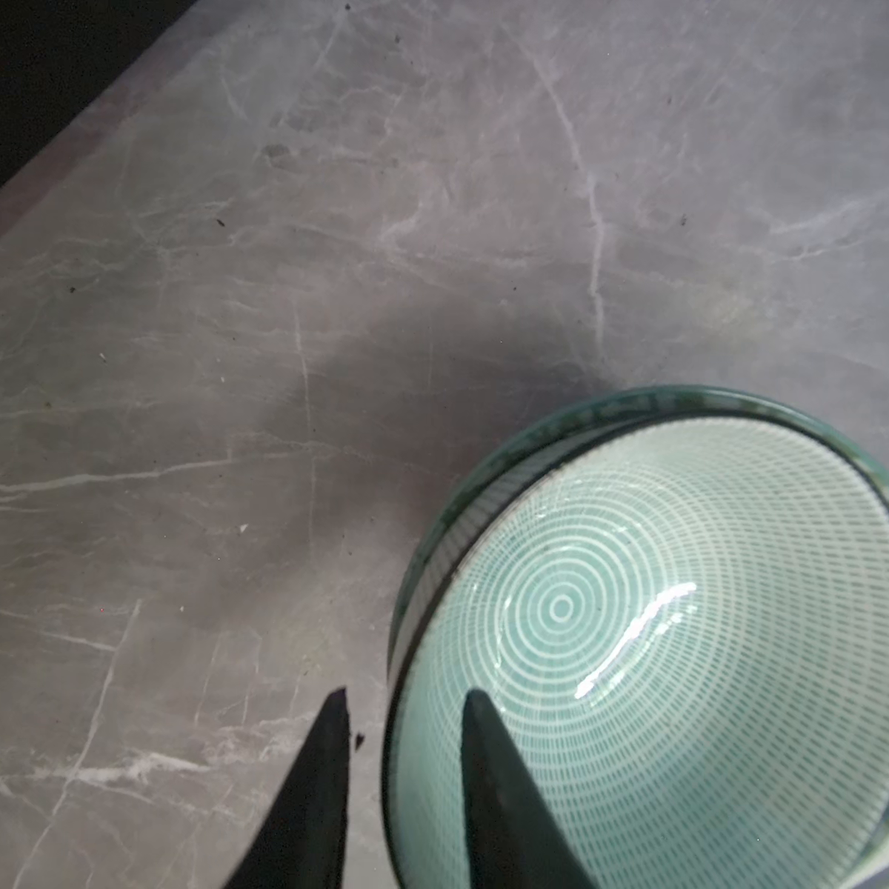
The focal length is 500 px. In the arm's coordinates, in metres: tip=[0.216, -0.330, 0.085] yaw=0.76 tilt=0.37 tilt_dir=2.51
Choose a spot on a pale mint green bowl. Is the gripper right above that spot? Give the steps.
Pale mint green bowl: pixel (674, 575)
Going straight down, the gripper lands at: (402, 722)
Error right in the picture ≈ 0.076 m
Error up in the picture ≈ 0.007 m
Picture right, in the arm's axes = (cos(yaw), sin(yaw)) = (cos(0.76), sin(0.76)) = (0.725, 0.689)
Picture up, in the arm's axes = (-sin(yaw), cos(yaw)) = (-0.689, 0.725)
Move = error right × picture right + error up × picture up = 0.076 × (0.725, 0.689) + 0.007 × (-0.689, 0.725) = (0.050, 0.057) m
New position = tip + move = (0.216, -0.330) + (0.050, 0.057) = (0.266, -0.273) m
Distance to move = √(0.050² + 0.057²) = 0.076 m
Lined up (within 0.02 m)? 0.076 ≥ 0.02, so no
